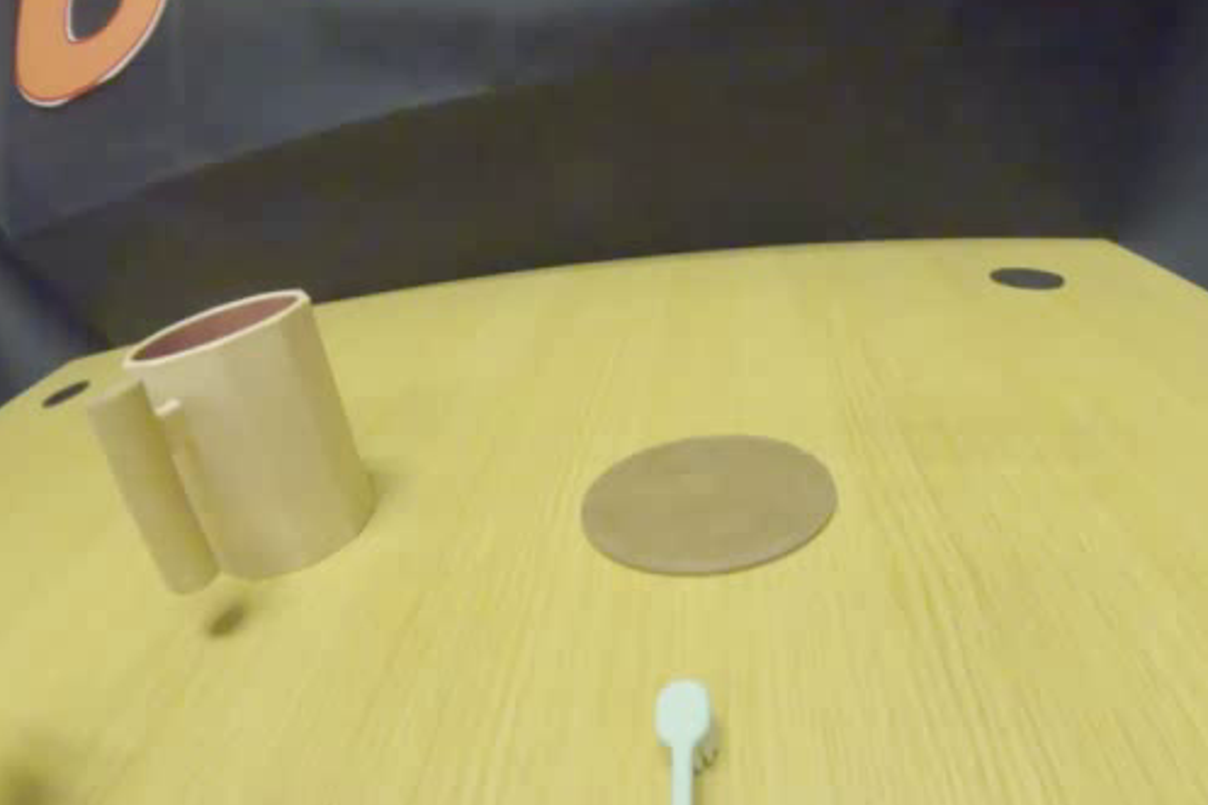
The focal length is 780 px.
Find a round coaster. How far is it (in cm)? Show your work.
Pixel: (718, 502)
Edge pixels: (584, 504), (834, 504)
Span in pixels = 834 - 584 = 250 px
Physical span ≈ 8.7 cm
Distance from the camera = focal length × physical span / span in pixels = 780 × 8.7 / 250 = 27.1 cm
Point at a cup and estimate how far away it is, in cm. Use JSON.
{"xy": [219, 417], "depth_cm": 21.7}
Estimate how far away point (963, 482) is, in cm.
26.6
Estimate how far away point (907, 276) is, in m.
0.500
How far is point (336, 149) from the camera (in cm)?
52.9
